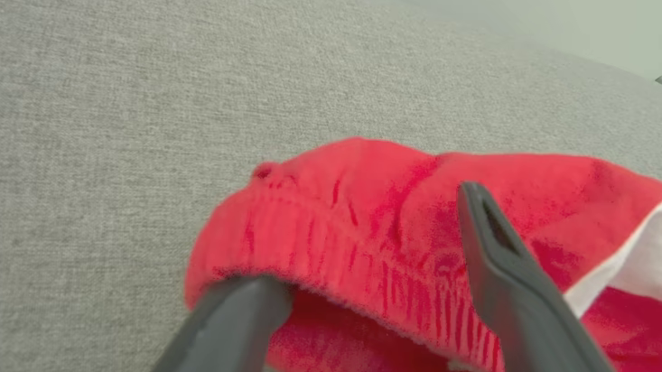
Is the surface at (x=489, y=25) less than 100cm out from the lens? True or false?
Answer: True.
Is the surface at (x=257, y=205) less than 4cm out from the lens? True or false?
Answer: False.
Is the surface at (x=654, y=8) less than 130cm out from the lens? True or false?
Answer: True.
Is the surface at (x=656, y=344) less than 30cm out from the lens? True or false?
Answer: True.
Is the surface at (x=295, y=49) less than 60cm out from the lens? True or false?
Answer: True.
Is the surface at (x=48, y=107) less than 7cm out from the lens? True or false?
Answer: False.
